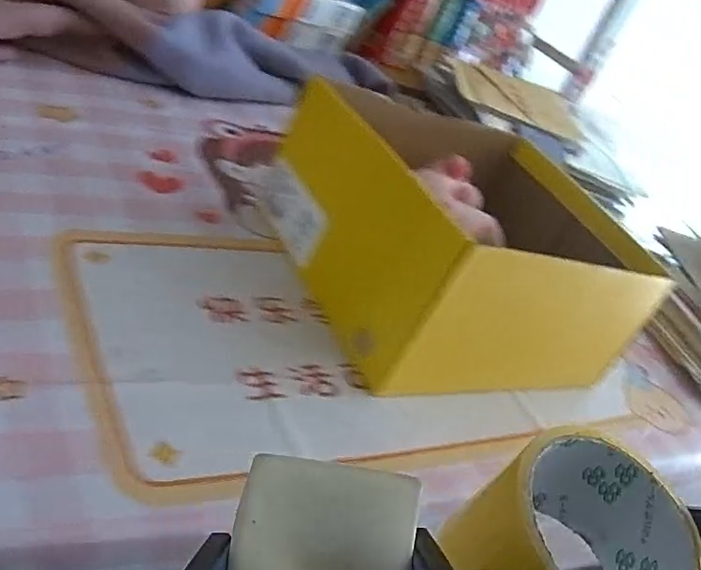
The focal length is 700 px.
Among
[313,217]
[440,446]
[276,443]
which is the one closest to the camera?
[276,443]

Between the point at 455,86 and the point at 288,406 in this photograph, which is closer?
the point at 288,406

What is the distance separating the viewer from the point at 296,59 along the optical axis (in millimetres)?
767

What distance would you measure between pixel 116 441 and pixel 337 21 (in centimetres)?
69.0

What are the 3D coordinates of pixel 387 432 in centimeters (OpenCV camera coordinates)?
(2.2, 8.6, 40.3)

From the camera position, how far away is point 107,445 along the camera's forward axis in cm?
30.8

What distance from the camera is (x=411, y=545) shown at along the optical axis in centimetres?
12.6

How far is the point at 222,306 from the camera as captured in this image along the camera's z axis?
43.2cm

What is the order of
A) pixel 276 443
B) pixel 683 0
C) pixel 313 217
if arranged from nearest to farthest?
pixel 276 443 → pixel 313 217 → pixel 683 0

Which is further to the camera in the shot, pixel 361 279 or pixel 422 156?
pixel 422 156

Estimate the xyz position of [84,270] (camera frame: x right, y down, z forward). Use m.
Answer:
(-0.160, -0.012, 0.403)

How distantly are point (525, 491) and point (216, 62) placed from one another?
0.605m

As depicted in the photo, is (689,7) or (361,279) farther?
(689,7)

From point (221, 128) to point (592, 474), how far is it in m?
0.526

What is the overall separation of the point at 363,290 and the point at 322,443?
0.354 feet

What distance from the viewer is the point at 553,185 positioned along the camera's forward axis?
0.608 meters

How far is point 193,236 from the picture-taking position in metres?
0.485

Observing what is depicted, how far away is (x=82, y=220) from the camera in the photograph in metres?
0.444

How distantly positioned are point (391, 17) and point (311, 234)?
58.1cm

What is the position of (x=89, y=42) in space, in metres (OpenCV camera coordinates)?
(-0.256, -0.249, 0.639)

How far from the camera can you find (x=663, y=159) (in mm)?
1513

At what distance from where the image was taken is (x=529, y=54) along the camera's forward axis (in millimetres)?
1058

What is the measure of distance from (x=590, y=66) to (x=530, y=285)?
757 millimetres
